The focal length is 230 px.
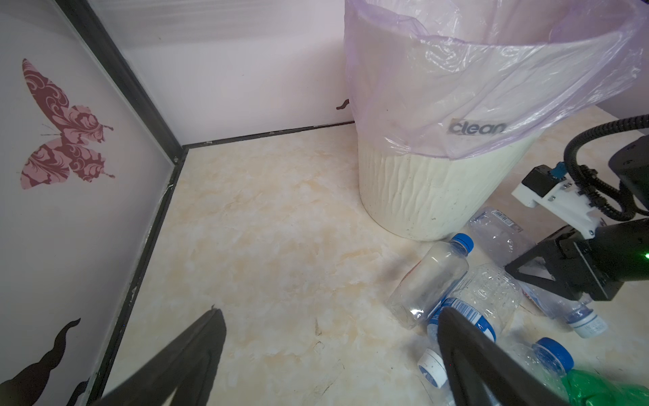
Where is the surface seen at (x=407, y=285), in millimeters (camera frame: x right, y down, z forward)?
(106, 115, 304)

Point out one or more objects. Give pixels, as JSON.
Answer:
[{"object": "clear bottle", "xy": [506, 239]}]

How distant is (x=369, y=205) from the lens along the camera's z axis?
1.363 feet

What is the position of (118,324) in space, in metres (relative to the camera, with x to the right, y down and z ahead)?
(-0.358, 0.209, 0.386)

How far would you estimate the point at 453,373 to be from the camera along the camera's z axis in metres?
0.088

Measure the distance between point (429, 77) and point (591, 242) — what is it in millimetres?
258

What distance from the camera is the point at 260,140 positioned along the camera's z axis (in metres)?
0.606

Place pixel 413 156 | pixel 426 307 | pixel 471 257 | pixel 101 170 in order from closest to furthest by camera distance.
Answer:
pixel 413 156 < pixel 426 307 < pixel 471 257 < pixel 101 170

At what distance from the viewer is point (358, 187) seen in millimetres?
484

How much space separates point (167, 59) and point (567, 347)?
0.824 meters

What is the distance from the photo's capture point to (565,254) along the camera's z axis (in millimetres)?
261

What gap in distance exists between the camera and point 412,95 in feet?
0.674

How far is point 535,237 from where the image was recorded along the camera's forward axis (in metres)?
0.390

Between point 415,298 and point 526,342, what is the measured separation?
161mm

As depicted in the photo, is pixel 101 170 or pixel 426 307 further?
pixel 101 170

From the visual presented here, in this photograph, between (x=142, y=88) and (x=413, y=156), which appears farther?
(x=142, y=88)

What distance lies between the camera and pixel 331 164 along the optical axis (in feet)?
1.746

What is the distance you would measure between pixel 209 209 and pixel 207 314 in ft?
1.422
